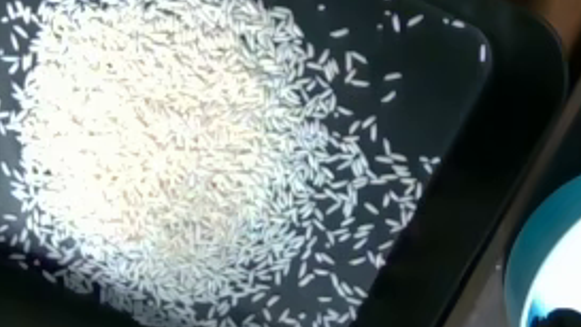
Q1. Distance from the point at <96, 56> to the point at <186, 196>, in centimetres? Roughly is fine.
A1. 6cm

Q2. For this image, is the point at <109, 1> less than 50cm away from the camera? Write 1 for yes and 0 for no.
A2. 1

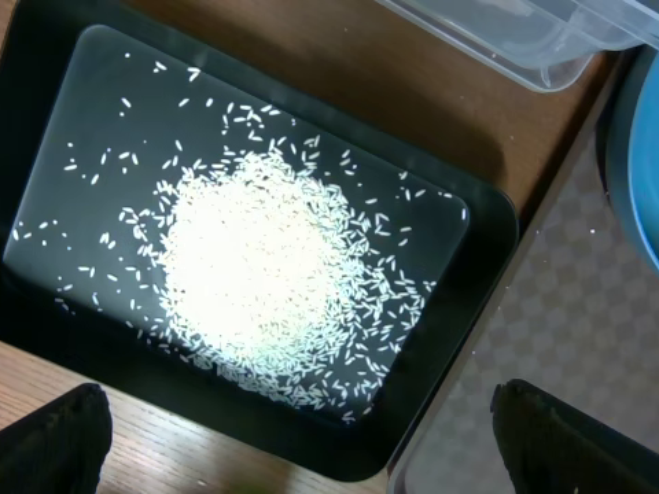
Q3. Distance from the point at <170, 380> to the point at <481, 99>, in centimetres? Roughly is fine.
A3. 25cm

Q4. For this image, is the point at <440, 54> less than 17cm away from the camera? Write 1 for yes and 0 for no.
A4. 0

